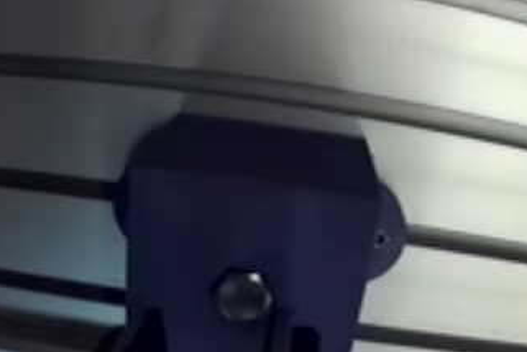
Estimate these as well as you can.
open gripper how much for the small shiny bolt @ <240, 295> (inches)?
0.7 in
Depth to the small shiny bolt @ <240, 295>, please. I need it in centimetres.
19.0 cm
